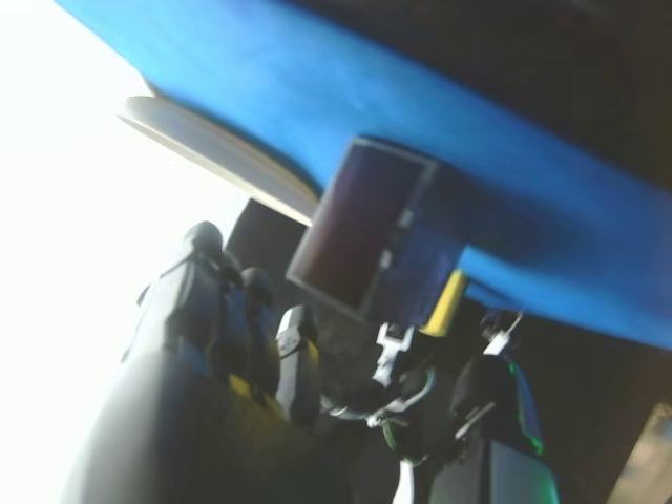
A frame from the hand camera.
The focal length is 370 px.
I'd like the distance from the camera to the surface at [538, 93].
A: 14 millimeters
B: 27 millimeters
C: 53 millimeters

C

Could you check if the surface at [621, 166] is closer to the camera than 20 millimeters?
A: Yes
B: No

B

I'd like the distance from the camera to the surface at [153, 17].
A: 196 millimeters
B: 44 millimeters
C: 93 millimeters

C

